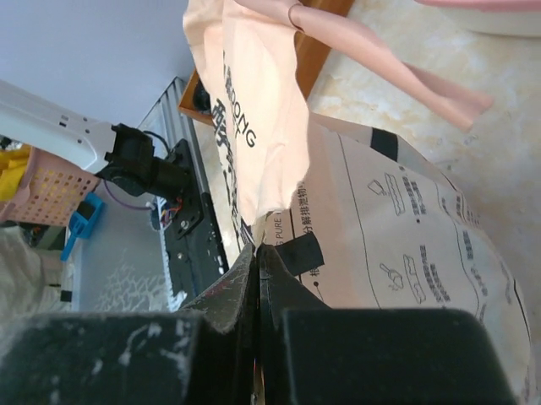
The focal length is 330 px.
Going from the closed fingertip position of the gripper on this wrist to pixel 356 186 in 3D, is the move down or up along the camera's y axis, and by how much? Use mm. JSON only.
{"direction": "up", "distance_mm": 30}

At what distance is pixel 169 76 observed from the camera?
754 millimetres

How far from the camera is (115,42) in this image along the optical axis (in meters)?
0.662

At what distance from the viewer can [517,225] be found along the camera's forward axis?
9.53 inches

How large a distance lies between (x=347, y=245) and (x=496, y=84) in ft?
0.761

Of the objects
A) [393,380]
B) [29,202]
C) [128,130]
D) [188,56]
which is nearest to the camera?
[393,380]

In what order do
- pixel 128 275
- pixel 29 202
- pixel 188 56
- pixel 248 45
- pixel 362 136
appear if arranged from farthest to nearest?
pixel 29 202 > pixel 188 56 > pixel 128 275 > pixel 362 136 > pixel 248 45

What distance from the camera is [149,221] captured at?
2.086ft

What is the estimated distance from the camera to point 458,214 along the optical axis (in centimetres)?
18.5

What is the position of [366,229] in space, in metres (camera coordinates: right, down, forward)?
(0.048, 0.012, 0.165)

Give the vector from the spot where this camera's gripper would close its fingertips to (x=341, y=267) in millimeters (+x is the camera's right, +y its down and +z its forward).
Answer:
(37, 9, 5)

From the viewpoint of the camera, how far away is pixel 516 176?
0.824 ft

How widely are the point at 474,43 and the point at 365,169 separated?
0.746 ft

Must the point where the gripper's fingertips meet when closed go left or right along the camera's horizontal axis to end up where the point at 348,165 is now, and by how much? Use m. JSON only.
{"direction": "right", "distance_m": 0.045}

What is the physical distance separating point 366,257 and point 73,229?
0.889m

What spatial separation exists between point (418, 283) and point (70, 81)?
2.574 ft

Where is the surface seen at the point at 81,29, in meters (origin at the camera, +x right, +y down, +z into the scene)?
(-0.362, -0.337, 0.627)

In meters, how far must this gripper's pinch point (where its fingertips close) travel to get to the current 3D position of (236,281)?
0.052

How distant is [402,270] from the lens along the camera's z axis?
0.535 ft

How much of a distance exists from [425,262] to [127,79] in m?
0.753

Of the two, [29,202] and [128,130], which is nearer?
[128,130]

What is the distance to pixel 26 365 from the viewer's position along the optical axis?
0.030m

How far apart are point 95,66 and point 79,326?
79.7cm

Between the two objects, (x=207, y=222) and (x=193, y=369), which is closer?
(x=193, y=369)

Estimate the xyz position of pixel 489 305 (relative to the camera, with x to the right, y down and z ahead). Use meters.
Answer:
(0.117, 0.054, 0.175)

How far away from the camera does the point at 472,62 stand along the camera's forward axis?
29.9 centimetres

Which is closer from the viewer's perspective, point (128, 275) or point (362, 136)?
point (362, 136)
